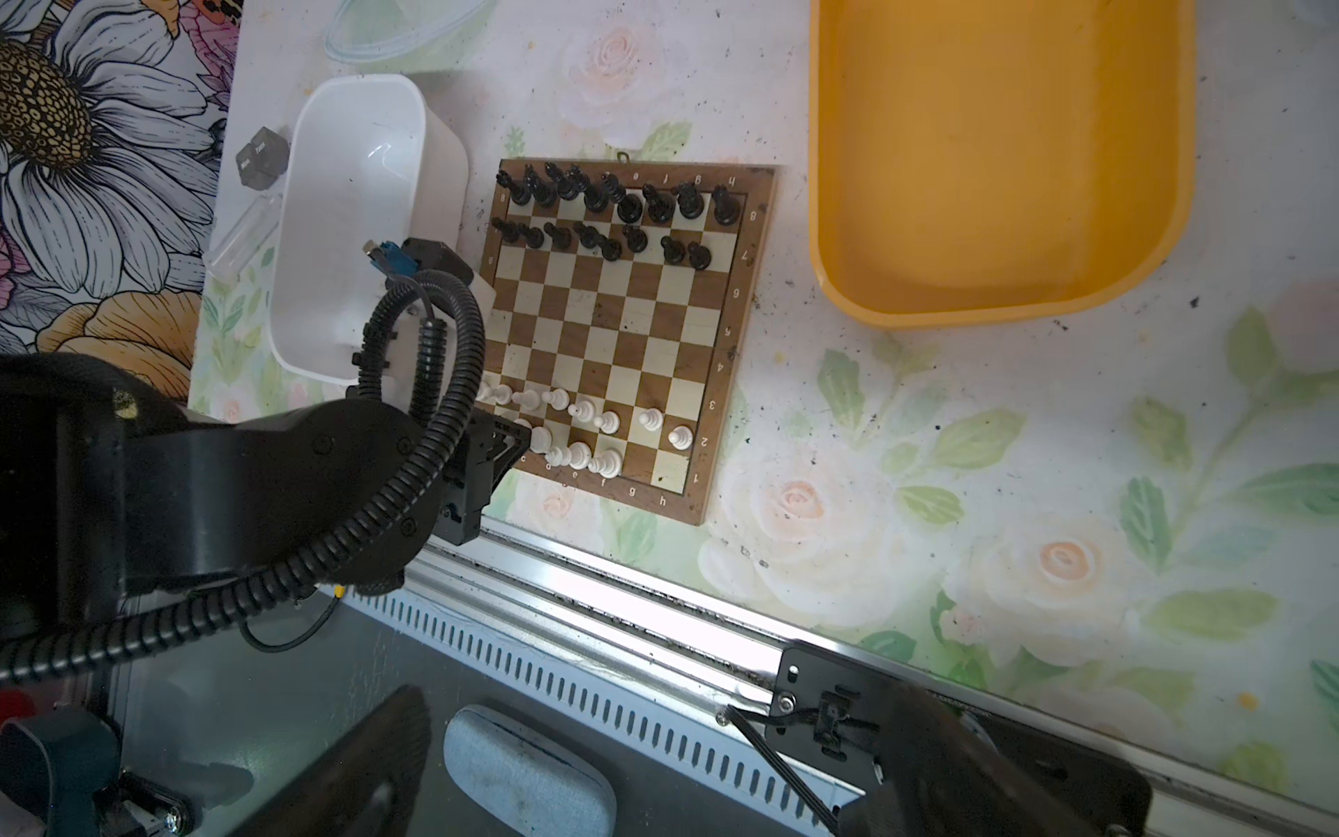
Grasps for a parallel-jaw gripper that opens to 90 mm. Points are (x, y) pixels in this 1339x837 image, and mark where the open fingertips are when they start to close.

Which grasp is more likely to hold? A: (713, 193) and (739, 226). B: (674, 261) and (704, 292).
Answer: A

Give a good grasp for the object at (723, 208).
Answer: [[709, 195], [742, 225]]

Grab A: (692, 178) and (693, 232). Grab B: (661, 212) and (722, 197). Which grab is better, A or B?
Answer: A

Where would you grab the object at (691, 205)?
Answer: [[683, 167], [699, 243]]

